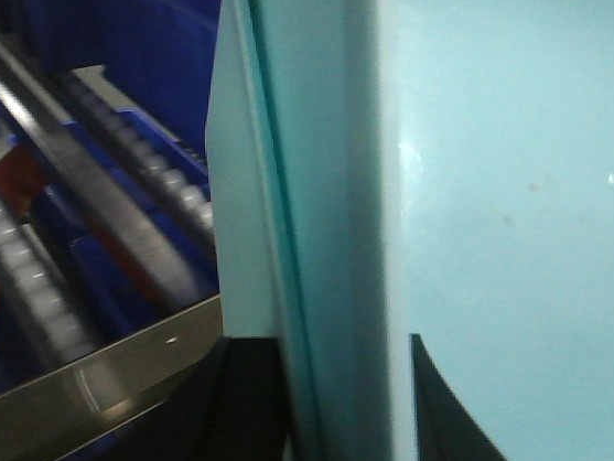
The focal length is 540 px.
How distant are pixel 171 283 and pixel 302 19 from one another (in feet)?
1.36

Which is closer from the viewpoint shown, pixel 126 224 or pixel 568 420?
pixel 568 420

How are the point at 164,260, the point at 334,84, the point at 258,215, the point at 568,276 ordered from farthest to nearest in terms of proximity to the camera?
1. the point at 164,260
2. the point at 568,276
3. the point at 258,215
4. the point at 334,84

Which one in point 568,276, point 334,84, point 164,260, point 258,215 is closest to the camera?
point 334,84

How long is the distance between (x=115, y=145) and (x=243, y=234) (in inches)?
22.49

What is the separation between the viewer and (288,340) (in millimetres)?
99

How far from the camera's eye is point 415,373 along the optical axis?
9.1cm

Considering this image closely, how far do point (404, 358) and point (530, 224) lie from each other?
0.12 meters

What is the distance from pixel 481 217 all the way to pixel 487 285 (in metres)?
0.02

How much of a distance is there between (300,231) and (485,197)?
9.7 centimetres

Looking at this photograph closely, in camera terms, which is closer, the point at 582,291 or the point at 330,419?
the point at 330,419

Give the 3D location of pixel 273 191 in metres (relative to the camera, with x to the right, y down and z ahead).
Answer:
(-0.007, -0.008, 0.109)

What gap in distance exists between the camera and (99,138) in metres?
0.67

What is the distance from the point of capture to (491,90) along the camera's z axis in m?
0.18

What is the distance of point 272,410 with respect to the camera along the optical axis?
0.09 metres

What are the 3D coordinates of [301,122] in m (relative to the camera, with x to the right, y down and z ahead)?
(-0.001, -0.020, 0.099)

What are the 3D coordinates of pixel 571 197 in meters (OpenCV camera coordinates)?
(0.095, -0.012, 0.197)

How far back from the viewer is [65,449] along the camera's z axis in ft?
1.26

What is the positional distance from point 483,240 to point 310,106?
0.341 ft

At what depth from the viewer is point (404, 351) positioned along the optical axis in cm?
8.2

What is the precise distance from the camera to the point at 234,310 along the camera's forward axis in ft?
0.58

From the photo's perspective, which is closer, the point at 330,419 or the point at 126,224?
the point at 330,419

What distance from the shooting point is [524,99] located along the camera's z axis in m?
0.19
